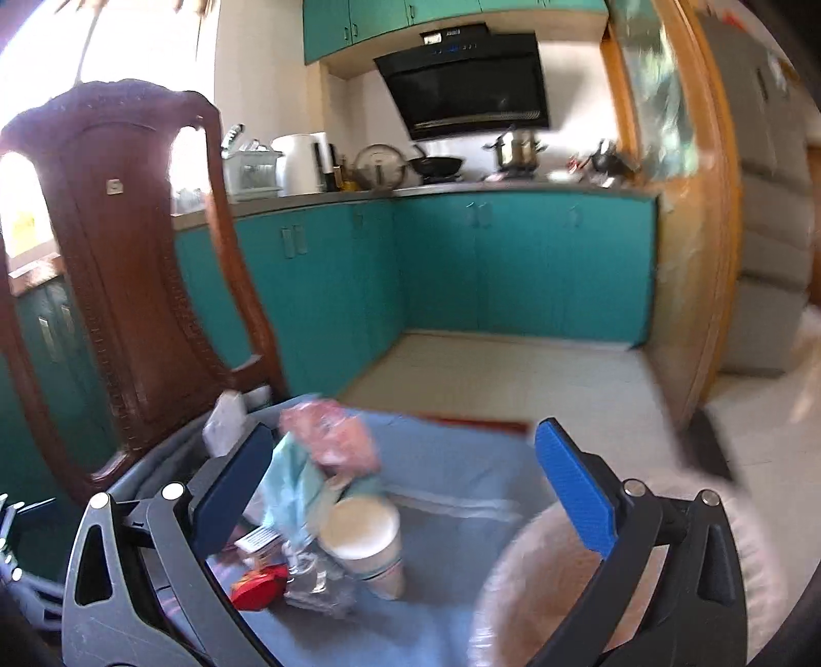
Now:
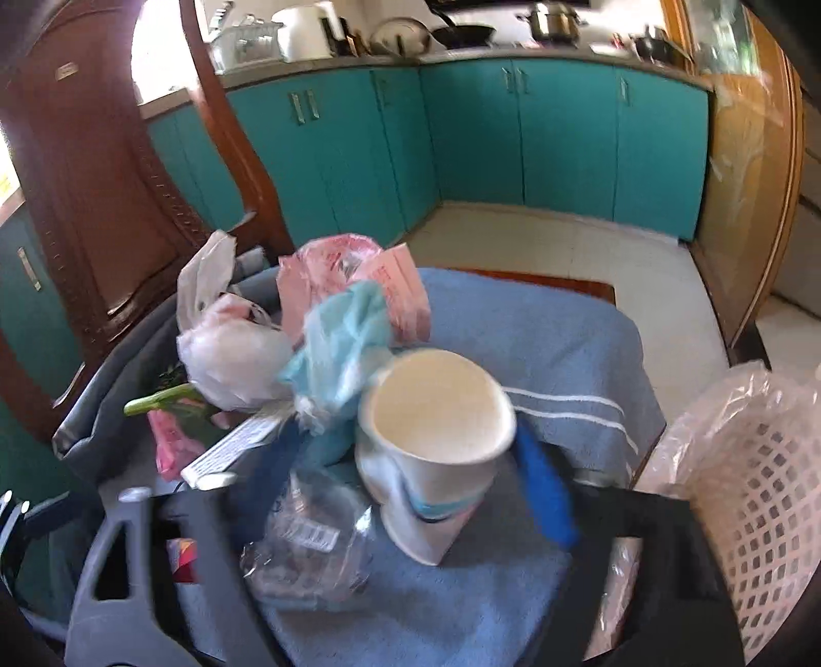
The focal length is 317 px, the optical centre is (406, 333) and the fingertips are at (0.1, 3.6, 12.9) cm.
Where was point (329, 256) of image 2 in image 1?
[313, 417]
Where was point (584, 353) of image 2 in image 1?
[493, 476]
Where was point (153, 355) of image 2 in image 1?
[183, 458]
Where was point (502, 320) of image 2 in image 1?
[439, 455]
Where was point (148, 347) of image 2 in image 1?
[180, 451]
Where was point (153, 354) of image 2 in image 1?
[184, 457]
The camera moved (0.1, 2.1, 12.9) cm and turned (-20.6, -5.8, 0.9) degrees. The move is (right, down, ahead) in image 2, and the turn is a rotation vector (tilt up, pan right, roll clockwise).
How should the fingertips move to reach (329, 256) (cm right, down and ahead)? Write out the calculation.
In image 1: (313, 417)
Lens distortion: too large to triangulate
Depth ≈ 21.6 cm
Right of the camera ≈ -5.5 cm
Down from the camera ≈ -5.5 cm
From the fingertips = (right, down, depth) − fingertips = (-5.5, -5.5, 21.6) − (0.1, 3.6, 12.9) = (-5.6, -9.1, 8.7) cm
Would closing now pinch that exact spot? no
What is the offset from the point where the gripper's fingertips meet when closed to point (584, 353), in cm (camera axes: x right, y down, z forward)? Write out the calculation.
In image 1: (493, 476)
Lens distortion: too large to triangulate
Depth ≈ 19.8 cm
Right of the camera ≈ 12.6 cm
Down from the camera ≈ 1.4 cm
From the fingertips = (right, down, depth) − fingertips = (12.6, 1.4, 19.8) − (0.1, 3.6, 12.9) = (12.5, -2.2, 6.9) cm
Would closing now pinch that exact spot? no
